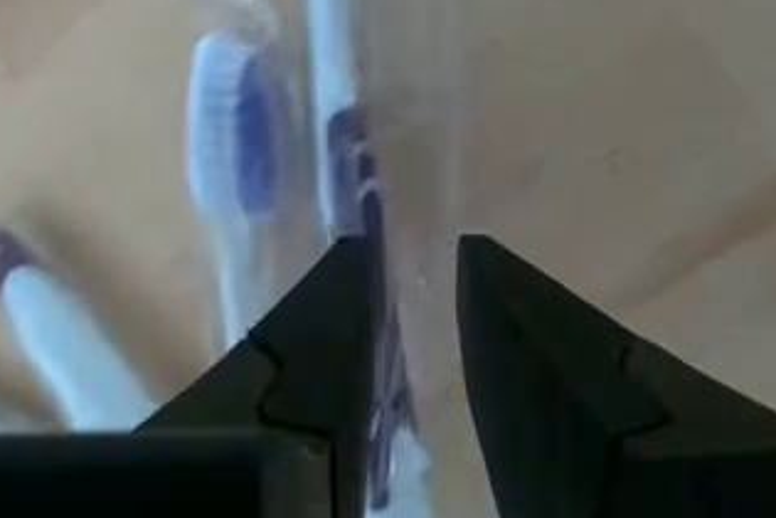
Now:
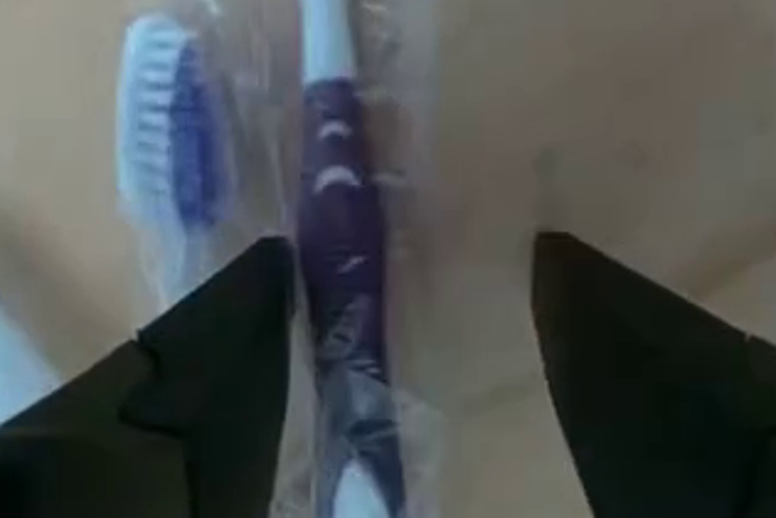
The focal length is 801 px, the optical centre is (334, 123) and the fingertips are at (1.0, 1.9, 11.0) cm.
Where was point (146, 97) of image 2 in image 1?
[214, 102]
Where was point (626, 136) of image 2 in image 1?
[604, 147]
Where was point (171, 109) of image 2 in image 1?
[236, 113]
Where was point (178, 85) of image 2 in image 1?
[242, 92]
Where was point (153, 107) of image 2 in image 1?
[221, 110]
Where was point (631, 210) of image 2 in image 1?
[609, 209]
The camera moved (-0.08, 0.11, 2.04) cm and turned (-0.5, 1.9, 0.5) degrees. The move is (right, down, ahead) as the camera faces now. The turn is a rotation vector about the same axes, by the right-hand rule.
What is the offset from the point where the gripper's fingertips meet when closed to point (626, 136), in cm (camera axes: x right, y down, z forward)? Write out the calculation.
Match in image 1: (604, 147)
Lens distortion: small
Without the rotation = (604, 147) rotated by (0.5, -1.9, -0.5) degrees = (575, 138)
Shift in x = 575 - 626 = -51 px
Pixels from centre = 575 - 334 = 241 px
Depth = (focal length × move right - pixels from centre × move ahead) / shift = (801 × (-0.08) - 241 × 2.04) / (-51) = (-64.08 - 491.64) / (-51) = -555.72 / (-51) = 10.9 cm
Right of the camera = (x - centre x) × depth / focal length = (626 - 334) × 10.9 / 801 = 4.0 cm
Down from the camera = (y - centre y) × depth / focal length = (136 - 123) × 10.9 / 801 = 0.2 cm
From the fingertips = (right, down, depth) - fingertips = (4.0, 0.2, 10.9) - (1.0, 1.9, 11.0) = (3.0, -1.7, -0.1) cm
If I closed now, would that point be between the fingertips? maybe
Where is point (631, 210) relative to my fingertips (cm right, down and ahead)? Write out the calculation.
Match in image 1: (609, 209)
Lens distortion: small
Without the rotation = (609, 209) rotated by (0.5, -1.9, -0.5) degrees = (580, 199)
Shift in x = 580 - 631 = -51 px
Pixels from centre = 580 - 334 = 246 px
Depth = (focal length × move right - pixels from centre × move ahead) / shift = (801 × (-0.08) - 246 × 2.04) / (-51) = (-64.08 - 501.84) / (-51) = -565.92 / (-51) = 11.1 cm
Right of the camera = (x - centre x) × depth / focal length = (631 - 334) × 11.1 / 801 = 4.1 cm
Down from the camera = (y - centre y) × depth / focal length = (210 - 123) × 11.1 / 801 = 1.2 cm
From the fingertips = (right, down, depth) - fingertips = (4.1, 1.2, 11.1) - (1.0, 1.9, 11.0) = (3.1, -0.7, 0.1) cm
If I closed now, would that point be between the fingertips? maybe
